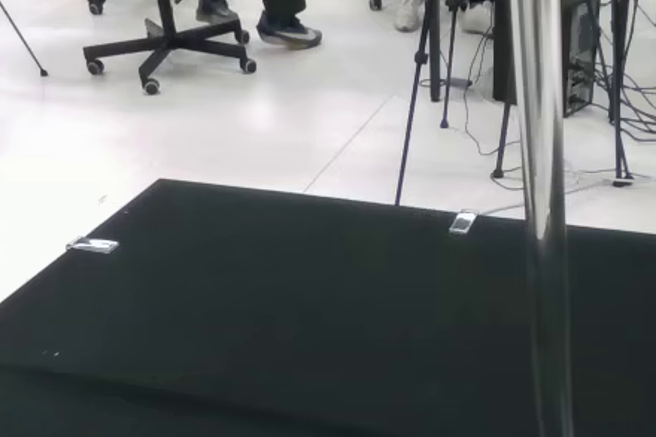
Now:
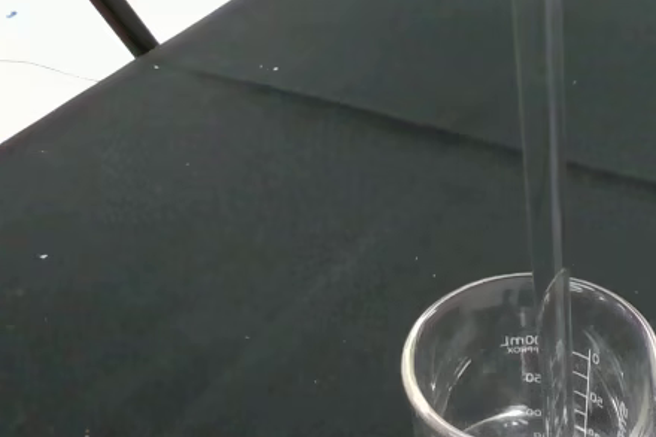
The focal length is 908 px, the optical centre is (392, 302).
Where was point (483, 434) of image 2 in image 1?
out of view
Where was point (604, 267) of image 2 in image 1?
out of view
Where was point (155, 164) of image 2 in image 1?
out of view
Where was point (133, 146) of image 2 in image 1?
out of view
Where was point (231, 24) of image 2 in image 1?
[15, 316]
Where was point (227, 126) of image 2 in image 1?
[18, 409]
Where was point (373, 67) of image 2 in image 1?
[137, 346]
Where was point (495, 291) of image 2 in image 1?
out of view
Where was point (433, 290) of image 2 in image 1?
out of view
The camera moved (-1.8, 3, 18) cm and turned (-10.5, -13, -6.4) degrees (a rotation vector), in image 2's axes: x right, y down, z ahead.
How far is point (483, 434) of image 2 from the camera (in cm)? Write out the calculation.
Match in image 1: out of view, so can't triangulate
Depth ≈ 29.4 cm
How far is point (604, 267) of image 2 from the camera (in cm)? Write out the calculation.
Match in image 1: out of view, so can't triangulate
Depth ≈ 40.1 cm
